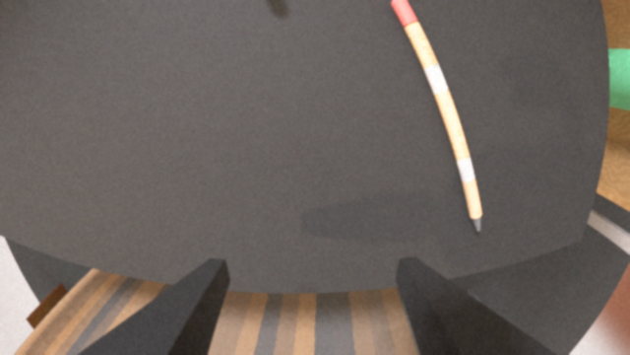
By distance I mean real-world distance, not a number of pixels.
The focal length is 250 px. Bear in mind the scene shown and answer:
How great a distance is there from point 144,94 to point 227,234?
96 mm

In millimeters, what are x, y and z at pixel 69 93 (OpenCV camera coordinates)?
(-177, -61, 112)

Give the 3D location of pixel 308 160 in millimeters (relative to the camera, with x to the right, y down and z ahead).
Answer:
(-3, -9, 125)

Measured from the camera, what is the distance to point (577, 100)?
10.3cm

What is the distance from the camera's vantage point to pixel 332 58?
0.356 ft

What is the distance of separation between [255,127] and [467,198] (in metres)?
0.122

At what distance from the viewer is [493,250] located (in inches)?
5.58

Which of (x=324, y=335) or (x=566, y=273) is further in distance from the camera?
(x=566, y=273)

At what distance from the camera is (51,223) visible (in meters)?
0.150

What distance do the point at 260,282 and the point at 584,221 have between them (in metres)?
0.289

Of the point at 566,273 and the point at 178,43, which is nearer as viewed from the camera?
the point at 178,43

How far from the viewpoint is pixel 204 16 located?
101 millimetres

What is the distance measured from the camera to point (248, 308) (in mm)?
507

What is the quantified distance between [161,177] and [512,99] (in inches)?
8.31

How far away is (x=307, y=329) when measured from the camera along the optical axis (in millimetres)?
447

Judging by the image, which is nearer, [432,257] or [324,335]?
[432,257]

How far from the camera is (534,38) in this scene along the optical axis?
0.312 ft
